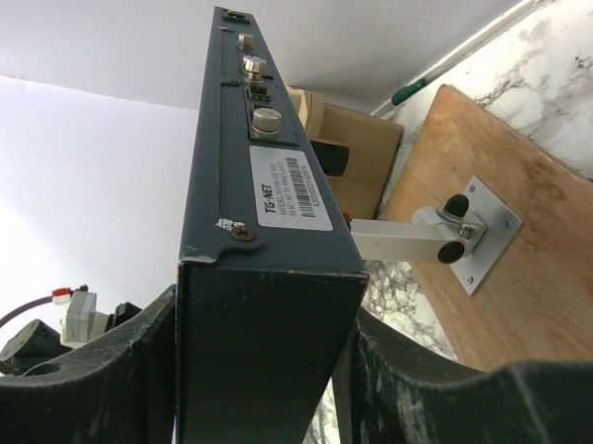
If the wooden board at (x=530, y=311) slid sideways at a constant speed, which way, right or left, would get it out of the photo later?
A. right
B. left
Answer: B
To extend this photo's scene beyond the grey metal bracket at (x=504, y=223), continuing away from the gripper, should I add canvas on the left or right edge?
A. left
B. right
Answer: B
